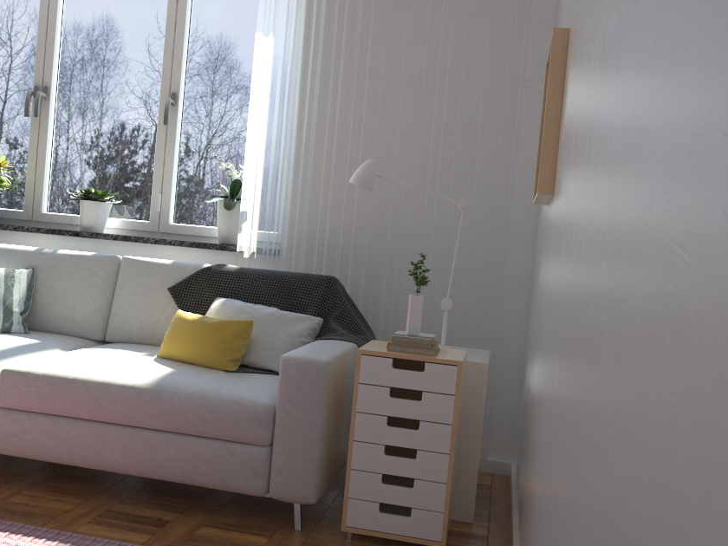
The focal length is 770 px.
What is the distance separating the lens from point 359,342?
10.2ft

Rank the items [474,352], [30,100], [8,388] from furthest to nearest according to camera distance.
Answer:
[30,100] → [474,352] → [8,388]

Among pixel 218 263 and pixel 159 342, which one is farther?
pixel 218 263

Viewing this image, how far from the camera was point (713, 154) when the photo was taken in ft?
1.67

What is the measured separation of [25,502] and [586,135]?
2234 mm

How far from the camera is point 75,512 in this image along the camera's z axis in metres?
2.58

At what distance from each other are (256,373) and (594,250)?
1.98 metres

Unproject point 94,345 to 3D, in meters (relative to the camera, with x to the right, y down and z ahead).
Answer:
(-1.23, 0.33, 3.46)

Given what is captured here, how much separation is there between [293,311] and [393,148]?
35.1 inches

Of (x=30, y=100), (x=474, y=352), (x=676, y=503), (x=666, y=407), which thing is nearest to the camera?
(x=676, y=503)

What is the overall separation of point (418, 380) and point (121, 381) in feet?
3.45

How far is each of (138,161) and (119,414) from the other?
188cm

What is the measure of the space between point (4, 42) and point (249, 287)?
2.23 meters

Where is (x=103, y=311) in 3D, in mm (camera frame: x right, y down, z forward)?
(-1201, 178, 3515)

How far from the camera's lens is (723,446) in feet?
1.41

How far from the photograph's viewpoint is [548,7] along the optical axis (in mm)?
3499

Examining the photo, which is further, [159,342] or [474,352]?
[159,342]

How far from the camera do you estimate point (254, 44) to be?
13.2ft

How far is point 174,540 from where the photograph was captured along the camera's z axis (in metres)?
2.43

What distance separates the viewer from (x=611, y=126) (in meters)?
1.08

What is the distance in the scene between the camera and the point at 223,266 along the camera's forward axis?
11.4ft

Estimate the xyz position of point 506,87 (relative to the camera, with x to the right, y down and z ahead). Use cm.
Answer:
(64, -84, 347)

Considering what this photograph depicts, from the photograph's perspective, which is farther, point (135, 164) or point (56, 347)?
point (135, 164)
